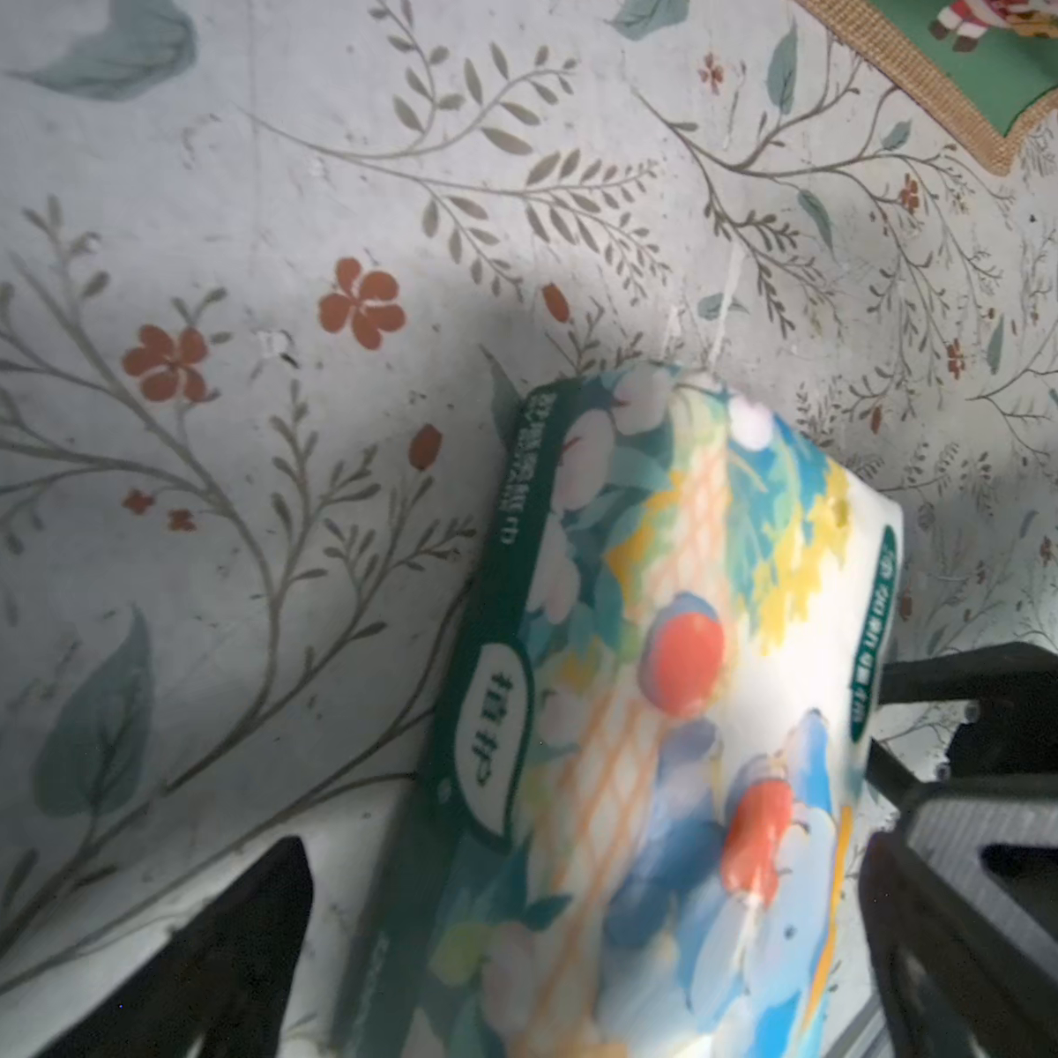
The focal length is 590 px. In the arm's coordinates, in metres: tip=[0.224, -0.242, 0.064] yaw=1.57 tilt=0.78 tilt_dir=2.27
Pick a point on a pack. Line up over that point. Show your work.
Pack: pixel (651, 678)
Where the gripper would land: (583, 863)
Offset right in the image ≈ 0.011 m
Offset up in the image ≈ 0.027 m
Image right, in the arm's axes = (cos(yaw), sin(yaw)) = (cos(1.57), sin(1.57)) = (0.001, 1.000)
Image up, in the arm's axes = (-sin(yaw), cos(yaw)) = (-1.000, 0.001)
Move = offset right · image right + offset up · image up = 0.011 · (0.001, 1.000) + 0.027 · (-1.000, 0.001) = (-0.027, 0.011) m
Target = tip + move = (0.224, -0.242) + (-0.027, 0.011) = (0.197, -0.231) m
Distance to move = √((-0.027)² + 0.011²) = 0.029 m
Lined up to begin with (within 0.02 m)? 0.029 ≥ 0.02, so no
